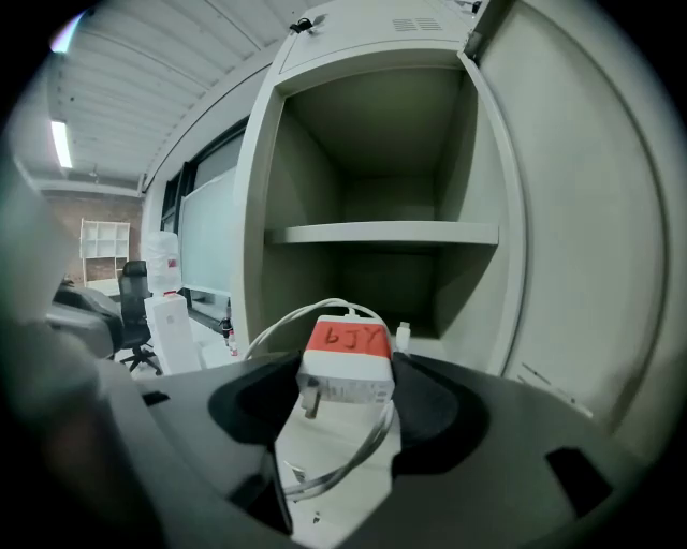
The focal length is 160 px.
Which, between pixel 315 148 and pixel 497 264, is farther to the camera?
pixel 315 148

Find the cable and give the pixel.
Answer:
(286, 320)

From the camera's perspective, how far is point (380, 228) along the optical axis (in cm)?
16.6

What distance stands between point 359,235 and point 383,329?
0.104m

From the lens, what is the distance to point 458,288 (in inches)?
9.76

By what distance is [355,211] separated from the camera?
52.8 cm

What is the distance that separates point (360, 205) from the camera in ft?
1.711

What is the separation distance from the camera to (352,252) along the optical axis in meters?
0.548

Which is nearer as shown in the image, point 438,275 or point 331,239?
point 331,239

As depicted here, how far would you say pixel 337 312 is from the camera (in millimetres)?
518

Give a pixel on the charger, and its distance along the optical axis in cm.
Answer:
(345, 362), 8.5 cm

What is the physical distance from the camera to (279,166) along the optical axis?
20.5cm

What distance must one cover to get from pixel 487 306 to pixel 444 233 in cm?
9.9

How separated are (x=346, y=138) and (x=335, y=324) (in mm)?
373

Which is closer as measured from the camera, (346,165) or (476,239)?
(476,239)

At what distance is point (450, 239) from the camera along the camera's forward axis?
0.480 feet

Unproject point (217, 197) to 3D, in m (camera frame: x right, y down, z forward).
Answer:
(-1.341, -0.793, 1.336)

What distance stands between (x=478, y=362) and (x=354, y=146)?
1.513 feet

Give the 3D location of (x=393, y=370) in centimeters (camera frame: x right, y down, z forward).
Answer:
(2.7, 5.6, 8.4)
